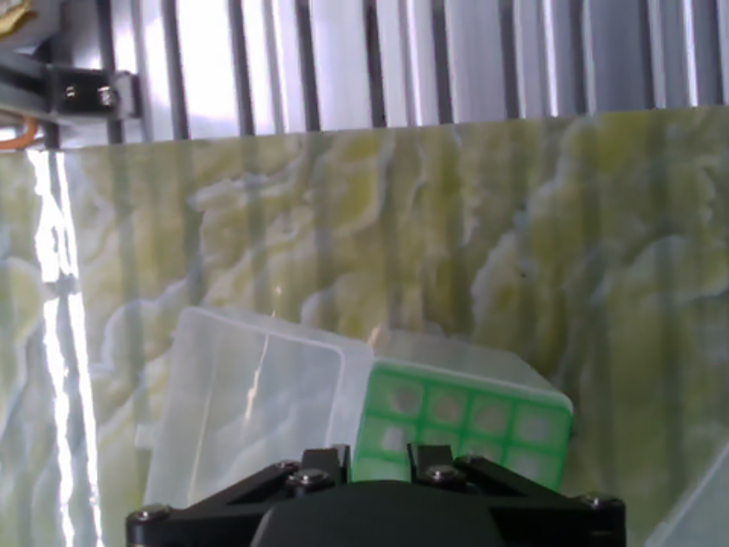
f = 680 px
### what is distance between the spot at (356,129) and the spot at (602,110)
Measure in inches. Digits only.
5.7

### From the viewpoint of this shot, is the spot at (38,462) under 40 inches away? Yes or no?
Yes.

### Report the depth value at the spot at (621,178). Measure in inches. Digits only.
15.5

### Compute the depth of the spot at (602,110) in camera coordinates. Measure in inches. Digits only.
15.5

### depth of the spot at (299,444)
Measure in inches. Digits only.
16.4

### I'd like the distance from the camera to the spot at (356,129). Measure in inches. Digits only.
15.9

### If I'm looking through this camera, how far away is the spot at (184,128)? Measure in inches. Digits only.
16.4

### Find the depth of the spot at (219,392). Measure in inches. Digits only.
16.5

